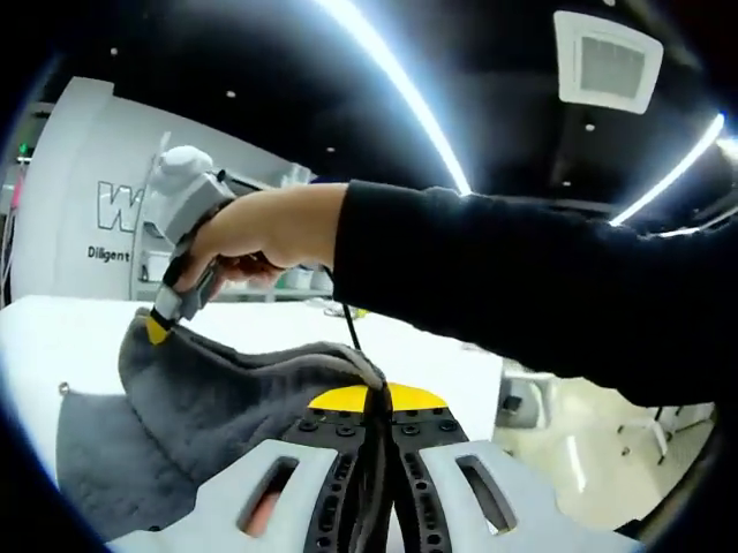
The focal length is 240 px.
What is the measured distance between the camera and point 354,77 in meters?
1.821

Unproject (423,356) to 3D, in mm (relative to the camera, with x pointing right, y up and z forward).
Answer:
(133, -215, 617)

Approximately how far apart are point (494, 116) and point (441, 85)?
30.33 inches

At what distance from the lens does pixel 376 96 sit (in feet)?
6.928

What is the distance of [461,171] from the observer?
3208 mm

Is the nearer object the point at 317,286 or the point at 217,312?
the point at 217,312

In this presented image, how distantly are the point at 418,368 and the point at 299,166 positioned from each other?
9.377 ft

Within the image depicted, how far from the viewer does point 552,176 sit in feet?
9.979

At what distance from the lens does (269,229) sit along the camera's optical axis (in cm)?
16.2

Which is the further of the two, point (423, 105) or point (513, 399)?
point (423, 105)

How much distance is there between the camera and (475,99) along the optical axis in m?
1.917

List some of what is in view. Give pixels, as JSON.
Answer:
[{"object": "white table", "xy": [69, 346]}, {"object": "grey towel", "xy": [219, 403]}, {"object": "black sleeve", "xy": [507, 288]}]

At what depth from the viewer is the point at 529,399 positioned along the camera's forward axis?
0.733 meters

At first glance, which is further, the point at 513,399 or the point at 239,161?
the point at 239,161

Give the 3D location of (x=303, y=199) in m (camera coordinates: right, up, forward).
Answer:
(-0.046, 0.050, 0.153)

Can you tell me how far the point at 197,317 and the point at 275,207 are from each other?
76.6cm

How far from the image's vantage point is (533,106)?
5.630ft

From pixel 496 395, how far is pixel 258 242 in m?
0.452
